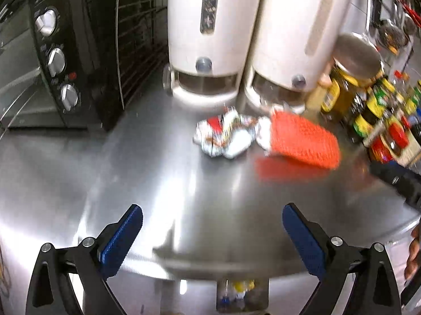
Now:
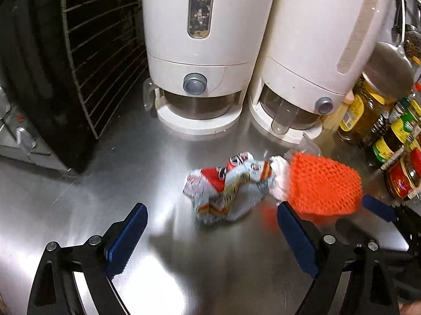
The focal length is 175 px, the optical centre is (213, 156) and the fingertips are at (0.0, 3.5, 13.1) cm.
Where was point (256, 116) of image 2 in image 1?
[249, 97]
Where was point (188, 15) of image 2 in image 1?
[200, 20]
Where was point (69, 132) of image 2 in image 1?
[106, 96]
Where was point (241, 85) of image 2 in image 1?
[237, 68]
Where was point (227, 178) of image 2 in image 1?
[225, 120]
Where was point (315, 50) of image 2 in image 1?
[288, 41]
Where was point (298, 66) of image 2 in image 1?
[277, 54]
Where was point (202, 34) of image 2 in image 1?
[209, 32]
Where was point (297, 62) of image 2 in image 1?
[276, 51]
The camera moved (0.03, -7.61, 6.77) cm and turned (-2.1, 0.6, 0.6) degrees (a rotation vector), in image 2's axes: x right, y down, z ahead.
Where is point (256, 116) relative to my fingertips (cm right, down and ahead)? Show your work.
Match in image 1: (249, 97)
Lens distortion: too large to triangulate
Depth by eye ≈ 29.1 cm
Right of the camera ≈ 7.4 cm
Down from the camera ≈ -7.0 cm
From the fingertips = (right, down, depth) − fingertips = (7.4, -7.0, 29.1) − (0.0, 3.5, 13.1) = (7.4, -10.5, 16.0) cm
Is that point where the fingertips would close? no
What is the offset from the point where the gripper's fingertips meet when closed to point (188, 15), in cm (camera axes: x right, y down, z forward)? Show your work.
Match in image 1: (200, 20)
Lens distortion: too large to triangulate
Depth by eye ≈ 11.7 cm
Right of the camera ≈ -2.3 cm
Down from the camera ≈ -12.8 cm
From the fingertips = (right, down, depth) − fingertips = (-2.3, -12.8, 11.7) − (0.0, 3.5, 13.1) = (-2.3, -16.3, -1.4) cm
Is that point where the fingertips would close? no
